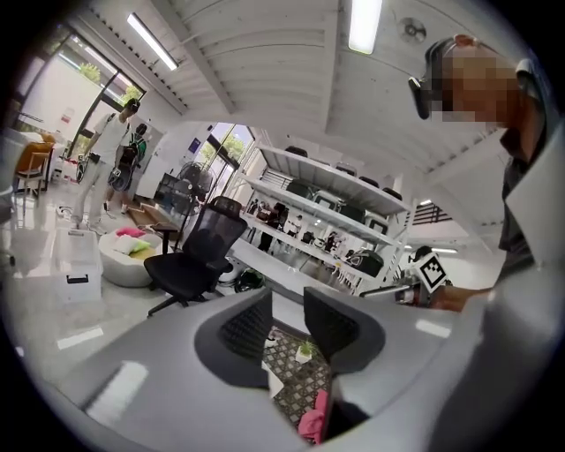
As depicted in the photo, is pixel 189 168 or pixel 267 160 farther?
pixel 189 168

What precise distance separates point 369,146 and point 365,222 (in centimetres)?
138.2

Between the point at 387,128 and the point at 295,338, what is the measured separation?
246.7 centimetres

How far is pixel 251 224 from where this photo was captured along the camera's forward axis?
1.330 meters

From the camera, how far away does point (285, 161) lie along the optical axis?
1.580 m

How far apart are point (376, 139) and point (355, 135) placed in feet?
1.116

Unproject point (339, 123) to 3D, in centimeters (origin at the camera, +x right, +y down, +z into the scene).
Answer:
(83.7, -156.4, 168.5)

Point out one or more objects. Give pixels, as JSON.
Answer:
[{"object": "cloth", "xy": [312, 418]}]

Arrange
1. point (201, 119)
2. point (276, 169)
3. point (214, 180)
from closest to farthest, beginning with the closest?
1. point (276, 169)
2. point (201, 119)
3. point (214, 180)

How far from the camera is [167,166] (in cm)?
281.9

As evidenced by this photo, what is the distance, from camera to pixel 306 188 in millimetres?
1457

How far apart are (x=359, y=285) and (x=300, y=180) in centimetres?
163.3

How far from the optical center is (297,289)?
1245 millimetres

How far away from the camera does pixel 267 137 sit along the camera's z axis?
644.6 cm

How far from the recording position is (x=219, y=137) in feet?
14.502

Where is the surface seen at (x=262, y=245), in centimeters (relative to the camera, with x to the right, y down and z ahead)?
(-56.1, 54.4, 323.2)

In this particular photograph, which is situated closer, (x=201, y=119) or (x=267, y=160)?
(x=267, y=160)

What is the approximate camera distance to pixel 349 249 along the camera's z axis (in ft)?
17.336
